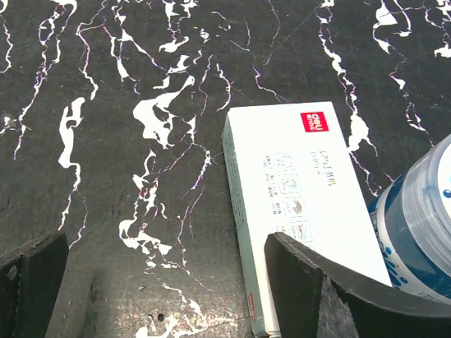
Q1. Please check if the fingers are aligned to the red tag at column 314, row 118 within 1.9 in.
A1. no

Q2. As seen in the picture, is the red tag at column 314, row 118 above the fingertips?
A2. yes

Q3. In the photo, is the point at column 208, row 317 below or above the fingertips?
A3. below

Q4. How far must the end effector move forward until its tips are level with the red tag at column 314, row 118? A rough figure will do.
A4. 0.06 m

